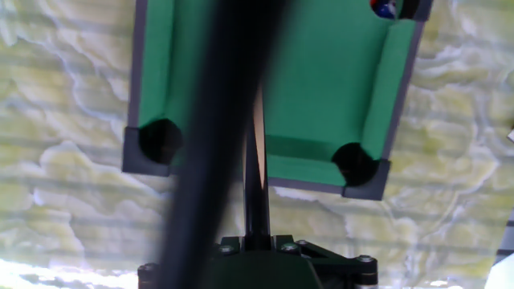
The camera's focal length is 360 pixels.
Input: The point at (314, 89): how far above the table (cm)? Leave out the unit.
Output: 5.3
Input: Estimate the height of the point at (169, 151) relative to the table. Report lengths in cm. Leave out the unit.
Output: 5.0
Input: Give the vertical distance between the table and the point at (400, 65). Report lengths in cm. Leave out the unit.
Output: 7.2
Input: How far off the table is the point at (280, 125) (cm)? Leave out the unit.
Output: 5.3
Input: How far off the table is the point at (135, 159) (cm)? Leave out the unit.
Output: 7.5
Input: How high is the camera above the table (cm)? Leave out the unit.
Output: 36.8
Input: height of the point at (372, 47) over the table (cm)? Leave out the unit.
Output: 5.5
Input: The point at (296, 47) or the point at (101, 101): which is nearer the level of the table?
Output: point at (101, 101)
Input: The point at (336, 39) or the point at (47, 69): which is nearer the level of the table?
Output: point at (47, 69)
